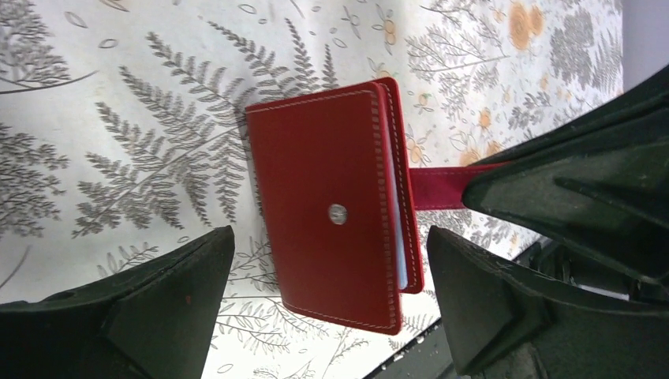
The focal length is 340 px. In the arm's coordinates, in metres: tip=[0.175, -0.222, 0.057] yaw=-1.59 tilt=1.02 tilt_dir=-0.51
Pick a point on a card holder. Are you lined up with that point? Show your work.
Card holder: at (323, 213)
Spot straight below the gripper: (327, 235)
Gap right in the picture ≈ 0.000 m
Gap up in the picture ≈ 0.010 m
Picture right, in the arm's axes = (cos(yaw), sin(yaw)) = (cos(-1.59), sin(-1.59)) = (-0.019, -1.000)
Picture up, in the arm's axes = (-sin(yaw), cos(yaw)) = (1.000, -0.019)
Move = gap right × picture right + gap up × picture up = 0.000 × (-0.019, -1.000) + 0.010 × (1.000, -0.019) = (0.010, 0.000) m
New position = tip + move = (0.175, -0.222) + (0.010, 0.000) = (0.185, -0.222) m
Length of the move = √(0.010² + 0.000²) = 0.010 m
Lined up (within 0.02 m)? 0.010 < 0.02, so yes
